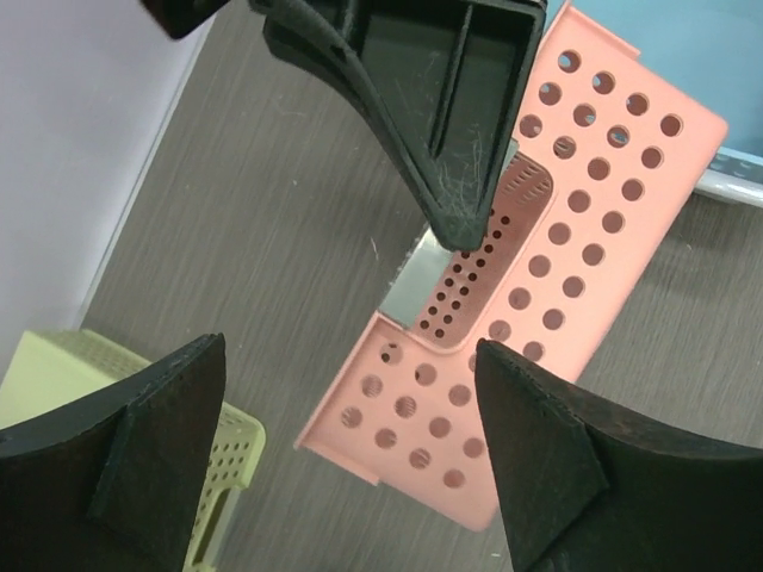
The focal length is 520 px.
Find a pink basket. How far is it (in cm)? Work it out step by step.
Location: (619, 140)
Endpoints: (391, 484), (645, 69)
Size in the image = sqrt((645 - 391)**2 + (484 - 69)**2) = 487 px
Actual size ~ 19.1 cm
Distance = focal length * actual size / size in the image = 520 * 19.1 / 487 = 20.4 cm
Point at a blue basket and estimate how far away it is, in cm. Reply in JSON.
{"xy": [752, 54], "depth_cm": 41.2}
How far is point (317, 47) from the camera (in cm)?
18.1
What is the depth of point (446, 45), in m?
0.176
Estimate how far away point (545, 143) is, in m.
0.197
